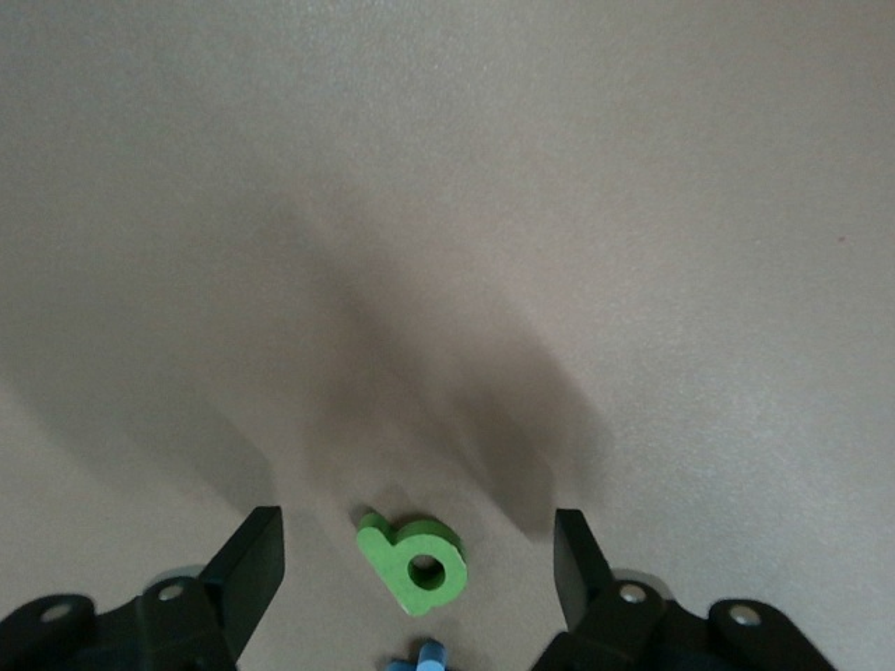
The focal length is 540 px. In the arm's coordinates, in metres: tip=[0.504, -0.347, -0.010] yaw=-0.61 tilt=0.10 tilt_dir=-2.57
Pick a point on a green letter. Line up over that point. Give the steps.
Green letter: at (414, 562)
Where the gripper would land: (417, 546)
Gap right in the image ≈ -0.001 m
Gap up in the image ≈ -0.004 m
Image right, in the arm's axes = (cos(yaw), sin(yaw)) = (cos(-0.61), sin(-0.61)) = (0.820, -0.573)
Image up, in the arm's axes = (-sin(yaw), cos(yaw)) = (0.573, 0.820)
Move = gap right · image right + gap up · image up = -0.001 · (0.820, -0.573) + (-0.004) · (0.573, 0.820) = (-0.003, -0.003) m
Goal = tip + move = (0.504, -0.347) + (-0.003, -0.003) = (0.501, -0.350) m
Distance to move = √((-0.003)² + (-0.003)²) = 0.004 m
Lined up before moving (within 0.02 m)? 0.004 < 0.02, so yes
